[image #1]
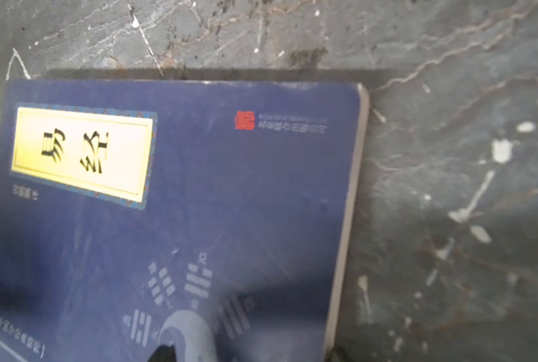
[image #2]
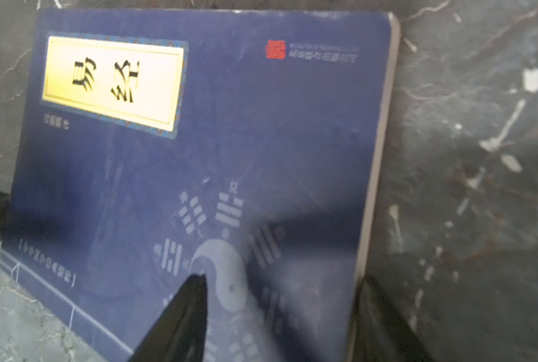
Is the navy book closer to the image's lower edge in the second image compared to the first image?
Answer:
no
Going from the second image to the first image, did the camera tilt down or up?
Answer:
up
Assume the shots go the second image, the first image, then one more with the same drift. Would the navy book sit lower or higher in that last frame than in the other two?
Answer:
lower
